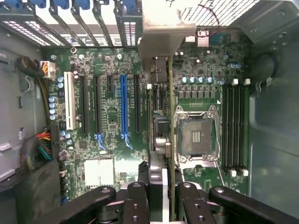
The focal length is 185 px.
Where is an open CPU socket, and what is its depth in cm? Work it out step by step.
Position in the image: (195, 138)
Endpoints: (196, 111), (198, 165)
Apparent span = sqrt((198 - 196)**2 + (165 - 111)**2) = 54 px
True span ~ 8.8 cm
Distance from the camera = focal length * true span / apparent span = 185 * 8.8 / 54 = 30.1 cm
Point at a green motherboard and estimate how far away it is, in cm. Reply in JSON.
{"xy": [107, 65], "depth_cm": 28.5}
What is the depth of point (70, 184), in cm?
29.3
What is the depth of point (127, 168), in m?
0.297
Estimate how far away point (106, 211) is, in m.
0.091
